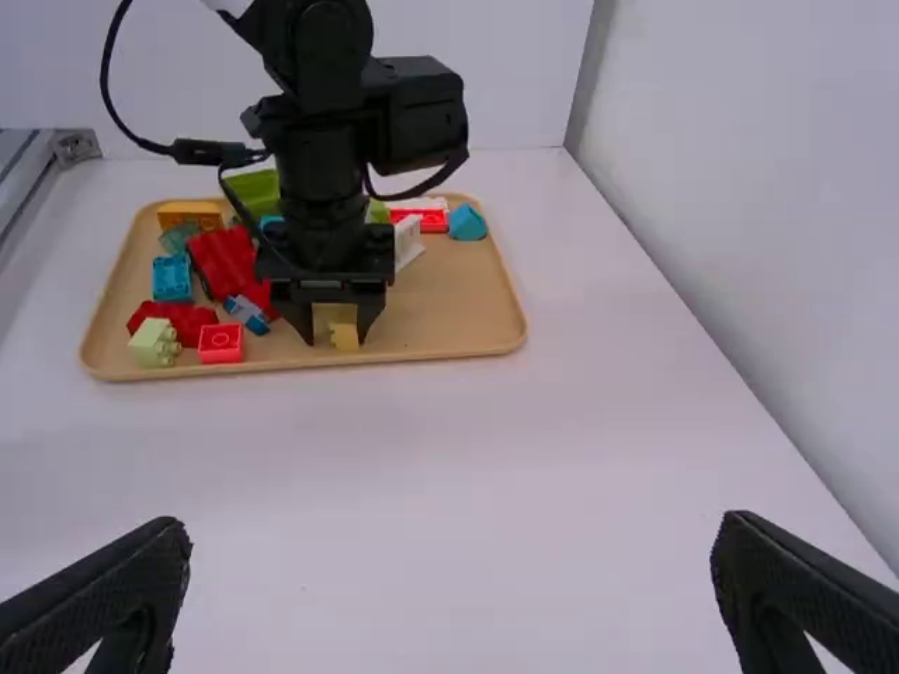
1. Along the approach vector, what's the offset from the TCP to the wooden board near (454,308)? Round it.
42 centimetres from the fingertips.
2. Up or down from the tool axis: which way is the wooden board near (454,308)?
You'd move down.
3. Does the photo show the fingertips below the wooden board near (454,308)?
Yes.
